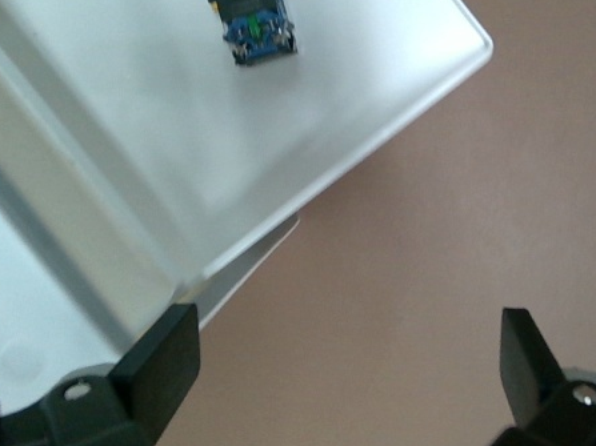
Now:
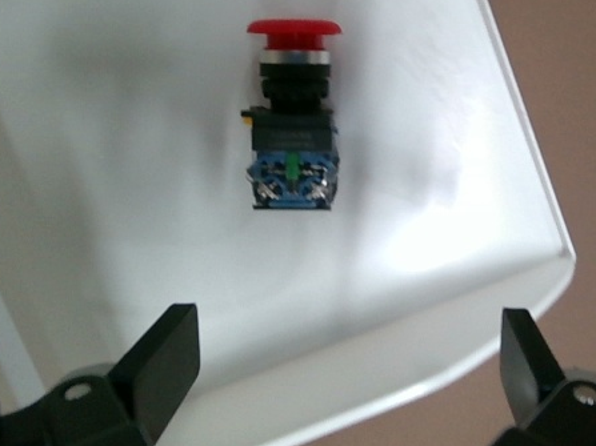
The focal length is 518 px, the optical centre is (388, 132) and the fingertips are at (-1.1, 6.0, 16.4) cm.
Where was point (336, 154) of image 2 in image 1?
[284, 12]
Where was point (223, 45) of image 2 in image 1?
out of view
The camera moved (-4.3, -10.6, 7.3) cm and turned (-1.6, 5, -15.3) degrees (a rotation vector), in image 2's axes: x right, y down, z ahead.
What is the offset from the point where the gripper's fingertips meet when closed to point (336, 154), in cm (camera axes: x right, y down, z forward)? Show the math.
Same point in image 1: (284, 12)
Lens distortion: small
Corrected for the turn = (284, 12) rotated by (1.6, -5, 15.3) degrees = (274, -36)
Parallax in y = -36 - 154 = -190 px
Pixels from centre = -36 - 132 = -168 px
Depth = (focal length * move down - pixels from centre * move ahead) / parallax = (518 * (-10.6) - (-168) * 7.3) / (-190) = (-5490.8 - (-1226.4)) / (-190) = -4264.4 / (-190) = 22.4 cm
Right of the camera = (x - centre x) * depth / focal length = (336 - 388) * 22.4 / 518 = -2.2 cm
Down from the camera = (y - centre y) * depth / focal length = (154 - 132) * 22.4 / 518 = 1.0 cm
From the fingertips = (right, down, depth) - fingertips = (-2.2, 1.0, 22.4) - (-1.1, 6.0, 16.4) = (-1.1, -5.0, 6.0) cm
Between the fingers? no
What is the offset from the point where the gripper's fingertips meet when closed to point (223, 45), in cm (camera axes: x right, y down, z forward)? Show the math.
Same point in image 1: out of view, so can't triangulate
Estimated depth: about 23.3 cm
Right of the camera = (x - centre x) * depth / focal length = (223 - 388) * 23.3 / 518 = -7.4 cm
Down from the camera = (y - centre y) * depth / focal length = (45 - 132) * 23.3 / 518 = -3.9 cm
From the fingertips = (right, down, depth) - fingertips = (-7.4, -3.9, 23.3) - (-1.1, 6.0, 16.4) = (-6.3, -9.9, 6.9) cm
Between the fingers? no
